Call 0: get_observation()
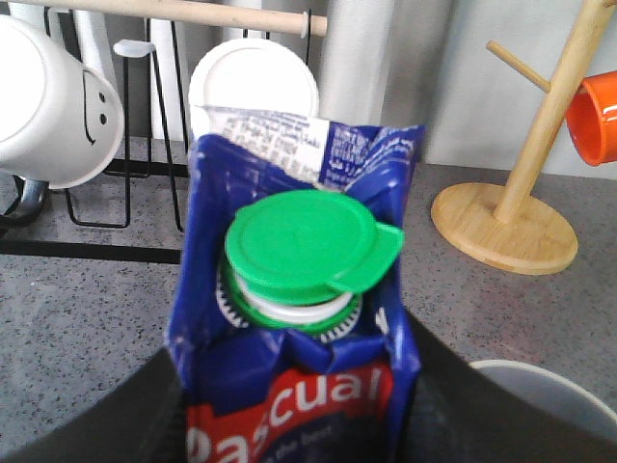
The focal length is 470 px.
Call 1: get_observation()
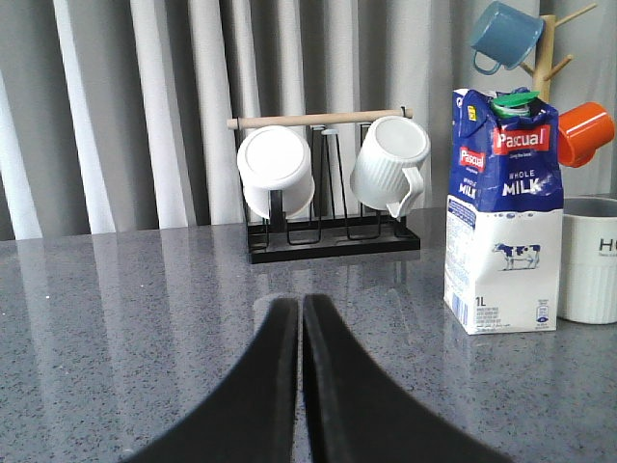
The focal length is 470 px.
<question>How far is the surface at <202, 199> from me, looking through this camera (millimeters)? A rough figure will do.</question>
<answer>798 millimeters</answer>
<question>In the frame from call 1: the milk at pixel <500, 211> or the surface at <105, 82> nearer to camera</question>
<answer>the milk at pixel <500, 211></answer>
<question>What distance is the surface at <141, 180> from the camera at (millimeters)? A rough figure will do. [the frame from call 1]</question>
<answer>777 millimeters</answer>
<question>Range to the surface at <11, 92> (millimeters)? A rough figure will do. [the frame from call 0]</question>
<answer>266 millimeters</answer>
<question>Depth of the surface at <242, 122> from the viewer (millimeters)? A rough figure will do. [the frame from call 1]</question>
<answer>610 millimeters</answer>
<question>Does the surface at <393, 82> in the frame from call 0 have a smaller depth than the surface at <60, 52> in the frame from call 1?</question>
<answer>yes</answer>
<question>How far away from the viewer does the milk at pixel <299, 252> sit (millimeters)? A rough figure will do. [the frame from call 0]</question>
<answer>86 millimeters</answer>
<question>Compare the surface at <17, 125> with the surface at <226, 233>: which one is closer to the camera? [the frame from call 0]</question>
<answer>the surface at <226, 233></answer>
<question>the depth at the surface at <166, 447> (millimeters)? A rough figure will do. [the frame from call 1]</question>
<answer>60 millimeters</answer>
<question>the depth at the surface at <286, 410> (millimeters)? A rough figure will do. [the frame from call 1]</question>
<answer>71 millimeters</answer>
